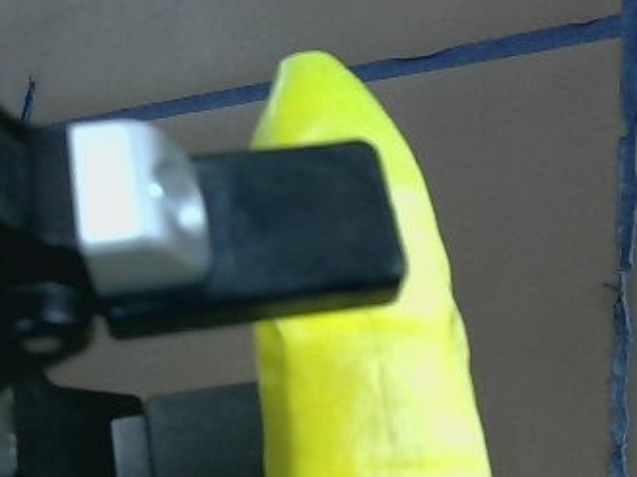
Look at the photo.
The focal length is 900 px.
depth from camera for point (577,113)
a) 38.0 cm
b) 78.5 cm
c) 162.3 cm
a
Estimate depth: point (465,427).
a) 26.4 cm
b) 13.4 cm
b
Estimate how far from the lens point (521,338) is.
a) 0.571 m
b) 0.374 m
b
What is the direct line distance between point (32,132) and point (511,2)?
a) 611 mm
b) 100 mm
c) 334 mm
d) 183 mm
c
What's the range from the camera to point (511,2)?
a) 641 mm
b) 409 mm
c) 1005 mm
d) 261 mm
b
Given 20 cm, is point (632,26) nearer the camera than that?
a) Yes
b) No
b
